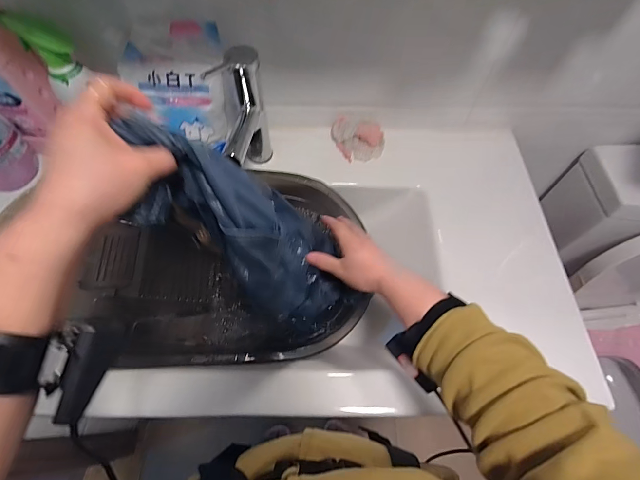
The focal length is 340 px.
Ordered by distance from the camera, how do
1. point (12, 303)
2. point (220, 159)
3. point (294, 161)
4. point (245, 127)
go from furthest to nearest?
point (294, 161)
point (245, 127)
point (220, 159)
point (12, 303)

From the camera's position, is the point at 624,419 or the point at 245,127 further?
the point at 624,419

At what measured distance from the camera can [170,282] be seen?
1.815 feet

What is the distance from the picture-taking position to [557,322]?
551mm

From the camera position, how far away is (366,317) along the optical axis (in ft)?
1.970

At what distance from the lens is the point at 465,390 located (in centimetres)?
29.9

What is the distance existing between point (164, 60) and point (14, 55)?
215mm

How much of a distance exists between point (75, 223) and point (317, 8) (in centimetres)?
50.6

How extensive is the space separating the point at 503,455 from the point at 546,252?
1.386ft

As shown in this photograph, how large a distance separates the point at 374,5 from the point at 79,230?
0.550 metres

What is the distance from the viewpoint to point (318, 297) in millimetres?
504

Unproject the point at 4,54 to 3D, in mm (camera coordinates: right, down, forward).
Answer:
(-458, -270, 495)

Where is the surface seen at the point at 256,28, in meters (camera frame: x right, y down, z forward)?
(-0.101, -0.338, 0.544)

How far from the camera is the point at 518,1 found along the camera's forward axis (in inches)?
19.39

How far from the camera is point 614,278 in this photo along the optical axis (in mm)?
983

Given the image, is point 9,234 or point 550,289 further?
point 550,289

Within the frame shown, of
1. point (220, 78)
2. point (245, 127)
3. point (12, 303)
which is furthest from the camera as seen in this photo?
point (220, 78)

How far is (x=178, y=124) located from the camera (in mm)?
581

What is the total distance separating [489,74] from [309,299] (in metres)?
0.486

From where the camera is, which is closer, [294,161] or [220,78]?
[220,78]

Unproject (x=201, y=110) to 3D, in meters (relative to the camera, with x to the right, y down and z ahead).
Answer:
(-0.202, -0.221, 0.582)

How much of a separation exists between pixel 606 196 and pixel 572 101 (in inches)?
8.36

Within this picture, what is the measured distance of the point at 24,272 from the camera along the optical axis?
21.3 centimetres
